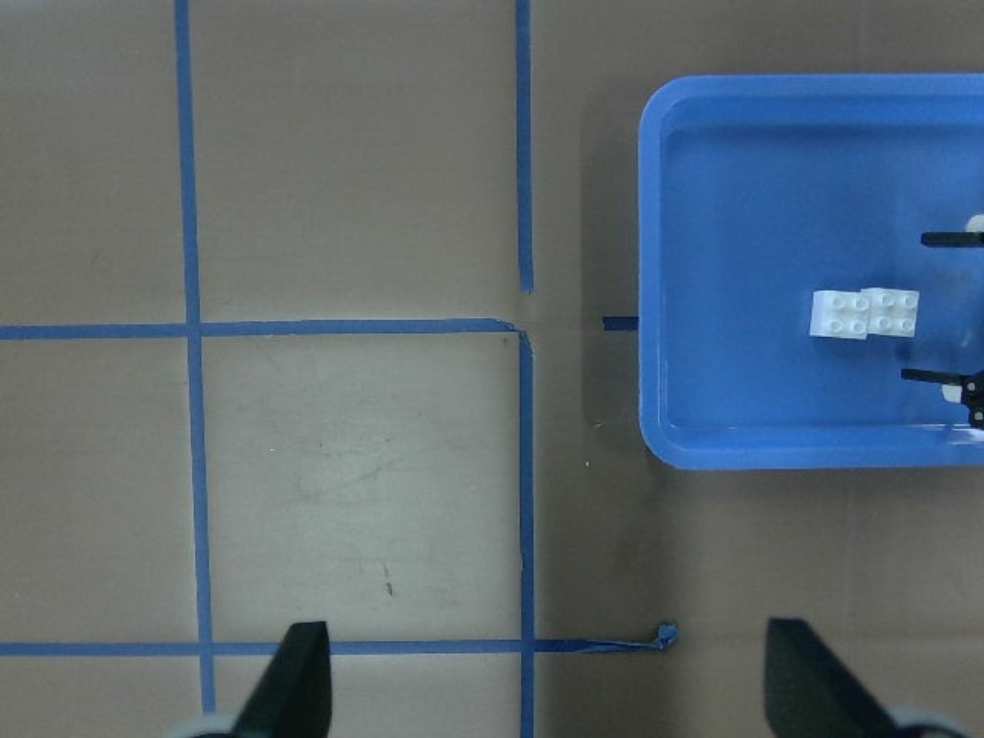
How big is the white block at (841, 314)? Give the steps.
Actual span ≈ 3.7 cm
Opposite edges: (813, 312), (868, 317)
Apparent span = √((868 − 813)² + (317 − 312)²) = 55 px
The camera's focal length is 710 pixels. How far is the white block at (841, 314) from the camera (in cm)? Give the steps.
Depth = focal length × actual span / apparent span = 710 × 3.7 / 55 = 47.8 cm
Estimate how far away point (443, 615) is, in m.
0.53
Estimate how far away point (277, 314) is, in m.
0.51
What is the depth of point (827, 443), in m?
0.50
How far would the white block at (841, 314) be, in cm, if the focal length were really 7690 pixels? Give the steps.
Depth = focal length × actual span / apparent span = 7690 × 3.7 / 55 = 517.3 cm
